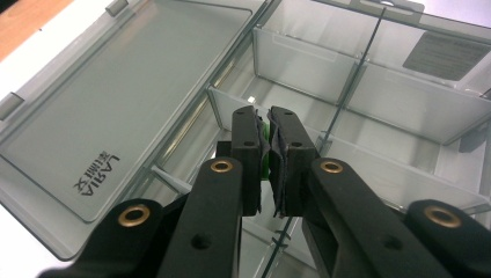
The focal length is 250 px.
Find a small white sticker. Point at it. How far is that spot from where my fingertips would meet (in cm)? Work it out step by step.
Where the fingertips would meet: at (267, 143), depth ~ 11.2 cm
Small white sticker: at (444, 57), depth ~ 15.2 cm
Ahead = object depth - fingertip depth = 15.2 - 11.2 = 4.0 cm
Right of the fingertips ~ 11.2 cm
Down from the fingertips ~ -5.2 cm
Straight-line distance = sqrt(ahead**2 + right**2 + down**2) = sqrt(4.0**2 + 11.2**2 + (-5.2)**2) = 13.0 cm
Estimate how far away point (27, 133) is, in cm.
17.5
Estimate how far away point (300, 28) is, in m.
0.18
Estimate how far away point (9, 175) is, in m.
0.16
